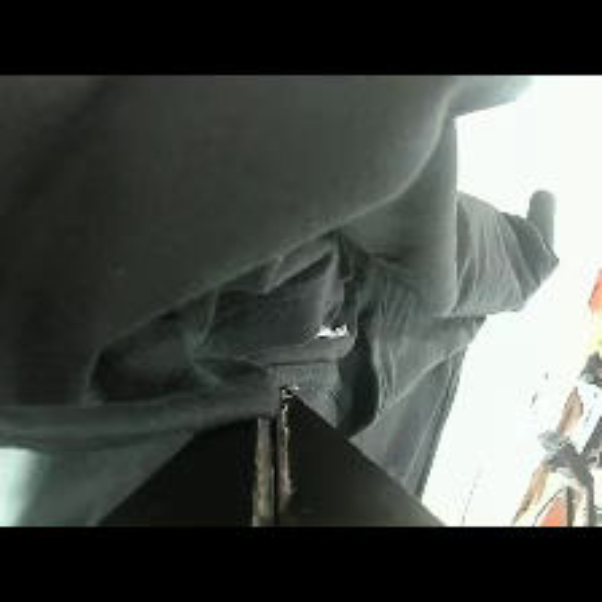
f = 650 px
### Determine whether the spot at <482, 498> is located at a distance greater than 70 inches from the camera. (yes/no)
No

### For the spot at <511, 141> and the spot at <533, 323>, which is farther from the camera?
The spot at <533, 323>

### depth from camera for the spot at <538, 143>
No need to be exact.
Approx. 20 inches

